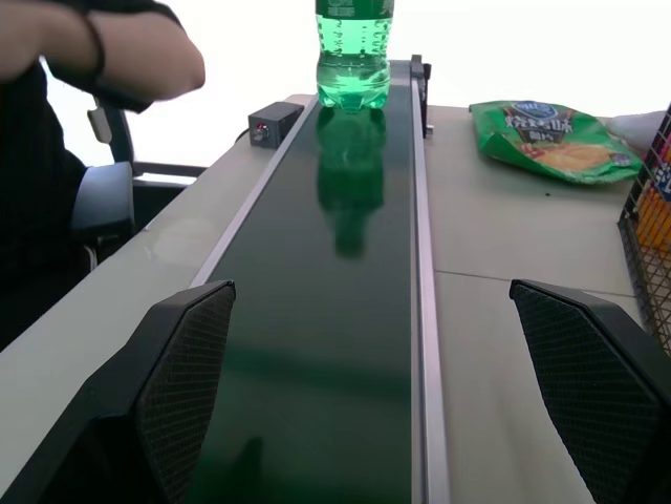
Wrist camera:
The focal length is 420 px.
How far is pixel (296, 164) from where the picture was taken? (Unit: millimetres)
about 264 millimetres
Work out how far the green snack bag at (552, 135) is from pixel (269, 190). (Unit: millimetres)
about 339 millimetres
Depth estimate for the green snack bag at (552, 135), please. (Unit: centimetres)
about 42.9 centimetres
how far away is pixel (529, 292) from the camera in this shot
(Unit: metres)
about 0.095 metres
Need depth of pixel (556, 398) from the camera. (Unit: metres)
about 0.083 metres
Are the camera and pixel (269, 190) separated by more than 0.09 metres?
yes
